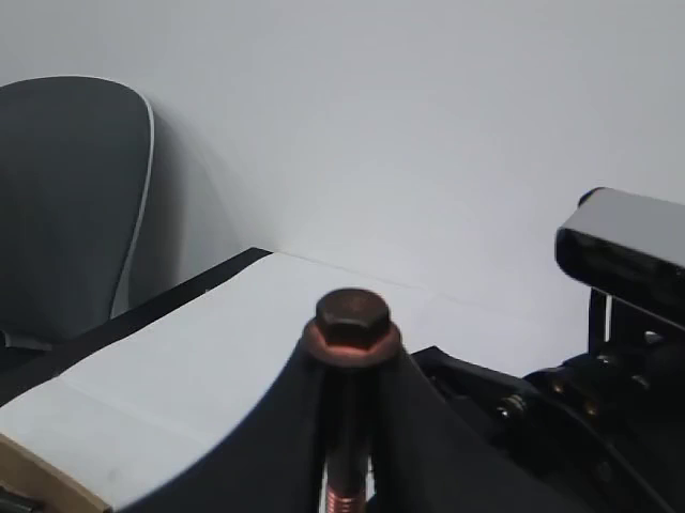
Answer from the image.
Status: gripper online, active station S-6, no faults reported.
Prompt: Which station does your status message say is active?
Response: S-6

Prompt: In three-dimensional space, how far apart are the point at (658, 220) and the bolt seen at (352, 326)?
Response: about 10.2 cm

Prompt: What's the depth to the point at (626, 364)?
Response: about 17.5 cm

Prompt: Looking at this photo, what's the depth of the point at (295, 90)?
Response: about 74.9 cm

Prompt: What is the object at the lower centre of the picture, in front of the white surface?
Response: It is a hex-head bolt with a reddish, copper-like tint.

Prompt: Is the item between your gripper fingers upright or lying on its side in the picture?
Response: Upright

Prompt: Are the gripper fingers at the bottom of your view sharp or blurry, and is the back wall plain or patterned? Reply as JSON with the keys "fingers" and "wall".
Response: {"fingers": "blurry", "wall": "plain"}

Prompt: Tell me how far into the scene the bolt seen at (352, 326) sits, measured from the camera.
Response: about 10.0 cm

